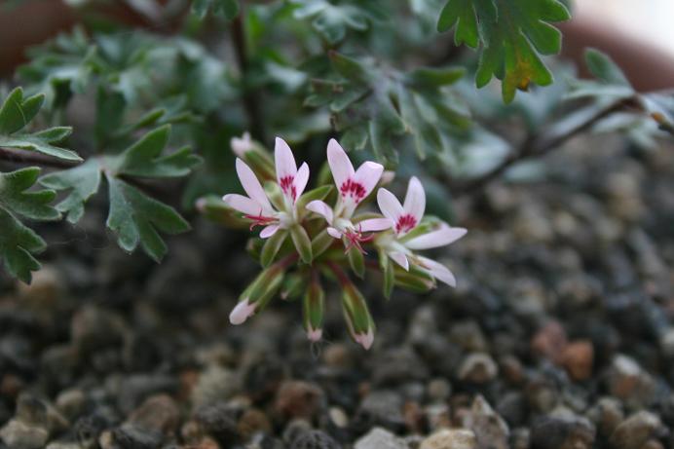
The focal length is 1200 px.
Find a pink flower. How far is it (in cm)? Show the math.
Pixel: (350, 198)
Edge pixels: (336, 140), (354, 245)
Size in pixels = sqrt((354 - 336)**2 + (245 - 140)**2) = 107 px
True size ~ 1.3 cm
Depth = focal length * true size / size in pixels = 1200 * 1.3 / 107 = 14.6 cm
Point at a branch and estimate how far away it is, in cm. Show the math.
Pixel: (546, 144)
Edge pixels: (453, 189), (638, 97)
Size in pixels = sqrt((638 - 453)**2 + (189 - 97)**2) = 207 px
True size ~ 3.5 cm
Depth = focal length * true size / size in pixels = 1200 * 3.5 / 207 = 20.3 cm
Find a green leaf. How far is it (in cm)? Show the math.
Pixel: (128, 198)
Edge pixels: (40, 180), (188, 172)
Size in pixels = sqrt((188 - 40)**2 + (180 - 172)**2) = 148 px
True size ~ 2.0 cm
Depth = focal length * true size / size in pixels = 1200 * 2.0 / 148 = 16.2 cm
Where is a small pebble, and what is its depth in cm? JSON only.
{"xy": [477, 368], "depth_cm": 18.6}
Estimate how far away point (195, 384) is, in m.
0.187
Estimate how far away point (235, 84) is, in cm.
19.3
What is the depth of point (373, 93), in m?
0.169
